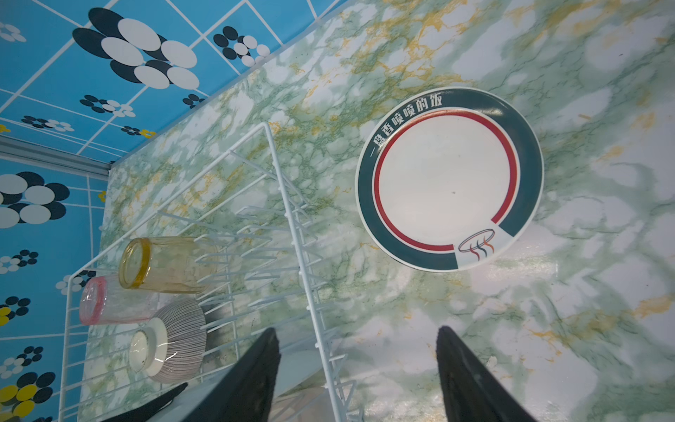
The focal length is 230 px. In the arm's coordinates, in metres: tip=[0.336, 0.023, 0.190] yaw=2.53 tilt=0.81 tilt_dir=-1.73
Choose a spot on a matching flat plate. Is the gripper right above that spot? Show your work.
Matching flat plate: at (449, 178)
Spot straight below the gripper: (423, 293)
Offset right in the picture ~ 0.038 m
Offset up in the picture ~ 0.112 m
Picture right, in the arm's axes = (cos(yaw), sin(yaw)) = (cos(2.53), sin(2.53)) = (-0.819, 0.574)
Picture up, in the arm's axes = (-sin(yaw), cos(yaw)) = (-0.574, -0.819)
Move = offset right * picture right + offset up * picture up = 0.038 * (-0.819, 0.574) + 0.112 * (-0.574, -0.819) = (-0.095, -0.070) m
Target = tip + move = (0.336, 0.023) + (-0.095, -0.070) = (0.241, -0.047) m
Distance to move = sqrt((-0.095)**2 + (-0.070)**2) = 0.118 m
Lined up (within 0.02 m)? 0.118 >= 0.02, so no
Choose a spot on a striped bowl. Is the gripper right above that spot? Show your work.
Striped bowl: at (178, 339)
Spot straight below the gripper: (423, 293)
Offset right in the picture ~ -0.328 m
Offset up in the picture ~ -0.065 m
Picture right, in the arm's axes = (cos(yaw), sin(yaw)) = (cos(2.53), sin(2.53)) = (-0.819, 0.574)
Picture up, in the arm's axes = (-sin(yaw), cos(yaw)) = (-0.574, -0.819)
Move = offset right * picture right + offset up * picture up = -0.328 * (-0.819, 0.574) + (-0.065) * (-0.574, -0.819) = (0.306, -0.135) m
Target = tip + move = (0.336, 0.023) + (0.306, -0.135) = (0.642, -0.112) m
Distance to move = sqrt(0.306**2 + (-0.135)**2) = 0.334 m
Lined up (within 0.02 m)? 0.334 >= 0.02, so no
